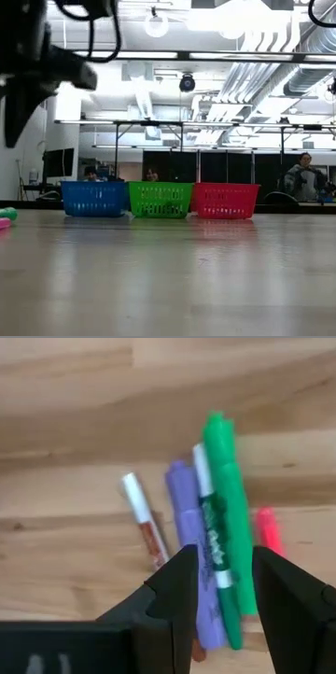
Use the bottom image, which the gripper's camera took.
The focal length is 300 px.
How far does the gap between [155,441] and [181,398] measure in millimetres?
30

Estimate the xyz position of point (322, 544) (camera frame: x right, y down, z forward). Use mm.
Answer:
(97, 24, 180)

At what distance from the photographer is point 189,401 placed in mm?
179

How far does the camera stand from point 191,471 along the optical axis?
18.0cm

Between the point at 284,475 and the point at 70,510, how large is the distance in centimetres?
14.4

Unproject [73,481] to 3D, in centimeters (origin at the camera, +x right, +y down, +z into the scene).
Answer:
(-6.2, -1.7, 21.0)

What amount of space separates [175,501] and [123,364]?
87 millimetres

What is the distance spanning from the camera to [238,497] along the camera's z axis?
0.17m

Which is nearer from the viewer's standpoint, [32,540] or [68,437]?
[68,437]

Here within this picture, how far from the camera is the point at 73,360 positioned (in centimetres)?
19.1

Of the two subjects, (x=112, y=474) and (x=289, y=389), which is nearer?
(x=289, y=389)

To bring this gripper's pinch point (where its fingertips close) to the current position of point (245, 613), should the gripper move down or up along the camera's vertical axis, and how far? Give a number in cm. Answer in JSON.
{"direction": "down", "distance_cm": 4.8}

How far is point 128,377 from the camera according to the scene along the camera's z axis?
0.606 ft

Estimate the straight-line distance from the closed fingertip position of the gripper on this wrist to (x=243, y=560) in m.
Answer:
0.08

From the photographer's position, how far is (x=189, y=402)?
0.589ft

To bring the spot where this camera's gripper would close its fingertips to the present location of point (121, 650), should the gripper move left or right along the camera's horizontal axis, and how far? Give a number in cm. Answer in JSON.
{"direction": "left", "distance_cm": 2.8}

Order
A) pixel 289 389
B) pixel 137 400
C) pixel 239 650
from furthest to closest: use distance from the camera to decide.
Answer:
pixel 239 650 → pixel 137 400 → pixel 289 389

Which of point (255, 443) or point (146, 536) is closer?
point (255, 443)

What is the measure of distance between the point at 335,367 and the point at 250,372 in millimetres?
46

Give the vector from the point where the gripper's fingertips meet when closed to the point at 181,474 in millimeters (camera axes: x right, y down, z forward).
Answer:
(-14, -38, 72)

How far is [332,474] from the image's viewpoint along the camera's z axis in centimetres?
16.9

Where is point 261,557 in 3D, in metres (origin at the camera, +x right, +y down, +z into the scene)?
(0.030, 0.016, 0.092)

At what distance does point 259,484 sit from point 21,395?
0.16 metres

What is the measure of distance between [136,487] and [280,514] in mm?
92

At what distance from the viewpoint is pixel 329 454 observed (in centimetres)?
16.7

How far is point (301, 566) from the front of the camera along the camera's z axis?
0.613 feet

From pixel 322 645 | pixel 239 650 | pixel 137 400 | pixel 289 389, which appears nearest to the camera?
pixel 322 645
